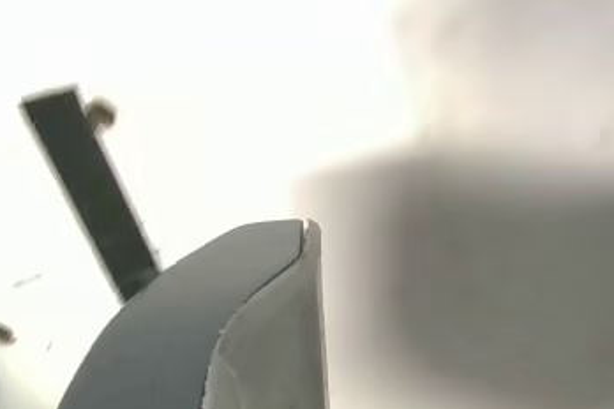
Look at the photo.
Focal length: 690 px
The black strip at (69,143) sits 20.6 cm from the camera.
